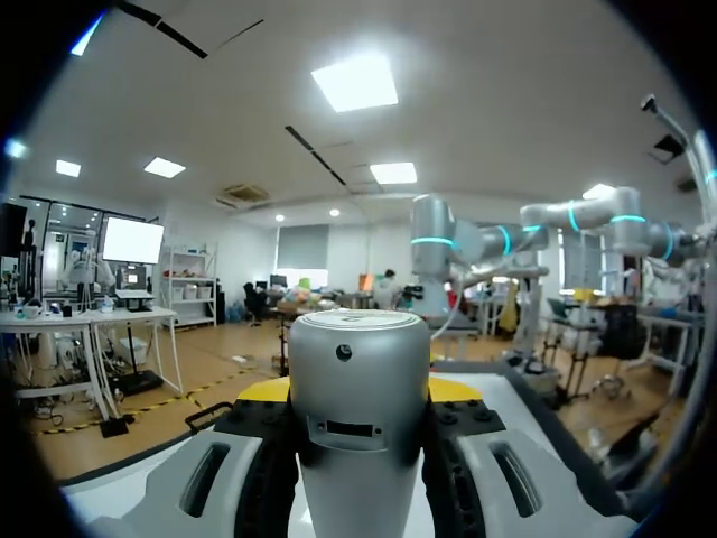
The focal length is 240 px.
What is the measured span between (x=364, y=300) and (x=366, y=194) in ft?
7.233

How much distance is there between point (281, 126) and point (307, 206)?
244.5 centimetres

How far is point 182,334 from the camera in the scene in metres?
3.101

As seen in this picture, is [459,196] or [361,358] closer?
[361,358]

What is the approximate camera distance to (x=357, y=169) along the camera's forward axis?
3.181 m

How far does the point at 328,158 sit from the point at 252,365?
2.796m

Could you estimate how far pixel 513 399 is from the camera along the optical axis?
0.439 m

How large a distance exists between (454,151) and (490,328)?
137.48 inches

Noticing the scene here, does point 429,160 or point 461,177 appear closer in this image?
point 429,160

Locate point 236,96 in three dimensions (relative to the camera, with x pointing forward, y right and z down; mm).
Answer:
(1462, -1159, -1646)

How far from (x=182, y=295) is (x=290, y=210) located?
280.8cm

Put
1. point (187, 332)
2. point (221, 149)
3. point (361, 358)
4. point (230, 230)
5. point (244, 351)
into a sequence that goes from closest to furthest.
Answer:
1. point (361, 358)
2. point (221, 149)
3. point (244, 351)
4. point (187, 332)
5. point (230, 230)

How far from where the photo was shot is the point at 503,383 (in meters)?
0.539

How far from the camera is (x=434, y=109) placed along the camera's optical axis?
5.794 feet

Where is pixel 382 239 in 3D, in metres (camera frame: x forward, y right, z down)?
(5.381, 0.428, -0.865)

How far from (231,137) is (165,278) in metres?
2.934

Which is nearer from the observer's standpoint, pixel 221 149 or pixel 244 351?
pixel 221 149

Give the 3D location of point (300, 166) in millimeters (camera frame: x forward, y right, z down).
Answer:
(3040, -897, -1576)

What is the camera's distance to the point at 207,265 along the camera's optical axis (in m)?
4.424

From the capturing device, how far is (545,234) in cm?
65.3

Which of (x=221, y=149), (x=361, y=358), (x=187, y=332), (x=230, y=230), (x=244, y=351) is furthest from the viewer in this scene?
(x=230, y=230)

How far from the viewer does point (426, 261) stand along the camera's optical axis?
51.1 centimetres

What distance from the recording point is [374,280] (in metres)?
4.642
